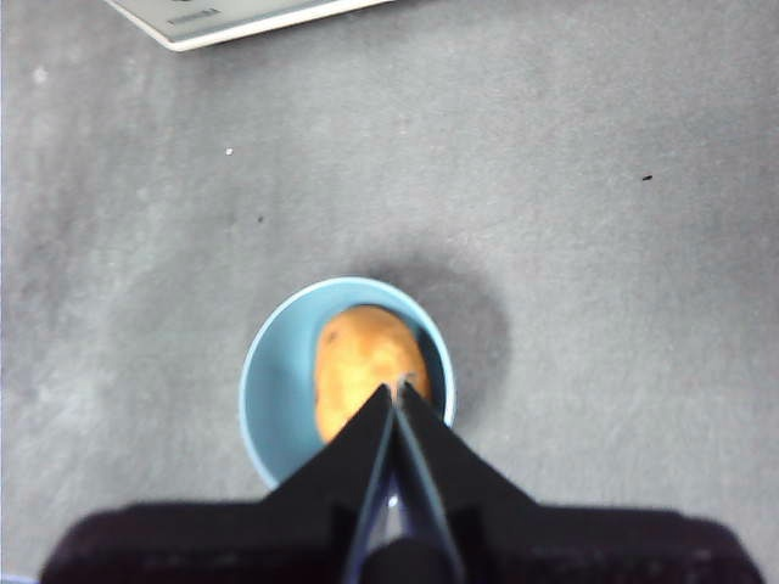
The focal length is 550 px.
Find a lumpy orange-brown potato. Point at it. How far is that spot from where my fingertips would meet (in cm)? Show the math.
Where the fingertips would meet: at (398, 396), depth ≈ 13.4 cm
Lumpy orange-brown potato: at (366, 347), depth ≈ 27.8 cm
Ahead = object depth − fingertip depth = 27.8 − 13.4 = 14.4 cm
Right of the fingertips ≈ -1.6 cm
Down from the fingertips ≈ 0.3 cm
Total distance = √(ahead² + right² + down²) = √(14.4² + (-1.6)² + 0.3²) = 14.5 cm
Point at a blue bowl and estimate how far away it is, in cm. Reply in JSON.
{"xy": [280, 432], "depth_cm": 30.5}
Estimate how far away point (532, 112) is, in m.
0.330
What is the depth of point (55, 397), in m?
0.419
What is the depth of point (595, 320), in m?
0.296
